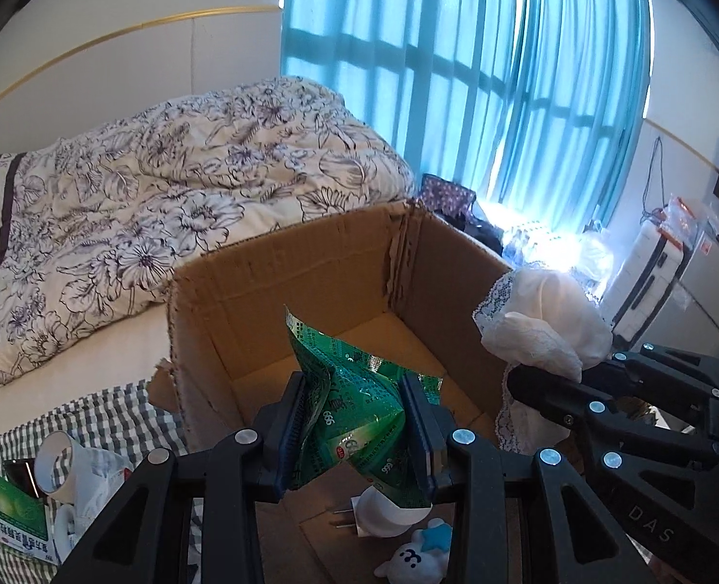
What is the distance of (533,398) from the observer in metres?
0.108

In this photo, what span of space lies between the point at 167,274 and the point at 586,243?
1.715m

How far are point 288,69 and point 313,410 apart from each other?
1.316 meters

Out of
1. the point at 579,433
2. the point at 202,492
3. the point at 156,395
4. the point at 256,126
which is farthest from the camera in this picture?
the point at 256,126

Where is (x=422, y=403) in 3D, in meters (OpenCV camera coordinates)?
(0.021, 0.037, 0.094)

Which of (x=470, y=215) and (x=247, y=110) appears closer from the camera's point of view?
(x=247, y=110)

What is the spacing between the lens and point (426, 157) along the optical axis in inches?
66.15

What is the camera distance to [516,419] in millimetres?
123

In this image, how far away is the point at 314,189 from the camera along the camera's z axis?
1.387ft

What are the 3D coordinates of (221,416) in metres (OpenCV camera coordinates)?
(-0.092, 0.082, 0.172)

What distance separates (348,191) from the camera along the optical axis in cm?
43.3

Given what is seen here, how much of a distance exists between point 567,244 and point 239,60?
1808 mm

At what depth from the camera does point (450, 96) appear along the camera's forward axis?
1.443 m

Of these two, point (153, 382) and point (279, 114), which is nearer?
point (153, 382)

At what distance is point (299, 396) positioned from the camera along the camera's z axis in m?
0.093

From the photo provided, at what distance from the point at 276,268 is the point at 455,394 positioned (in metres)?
0.214

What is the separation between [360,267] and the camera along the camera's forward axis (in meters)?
0.287

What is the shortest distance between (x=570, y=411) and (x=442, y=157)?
1.961 m

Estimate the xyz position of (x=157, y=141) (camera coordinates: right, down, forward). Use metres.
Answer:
(-0.421, -0.324, 0.464)

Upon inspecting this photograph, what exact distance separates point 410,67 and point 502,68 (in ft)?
2.545

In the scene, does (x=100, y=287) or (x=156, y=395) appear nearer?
(x=156, y=395)

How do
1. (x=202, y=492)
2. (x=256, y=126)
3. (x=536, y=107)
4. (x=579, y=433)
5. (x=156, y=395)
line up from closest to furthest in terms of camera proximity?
1. (x=202, y=492)
2. (x=579, y=433)
3. (x=156, y=395)
4. (x=256, y=126)
5. (x=536, y=107)

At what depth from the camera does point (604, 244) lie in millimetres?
1157
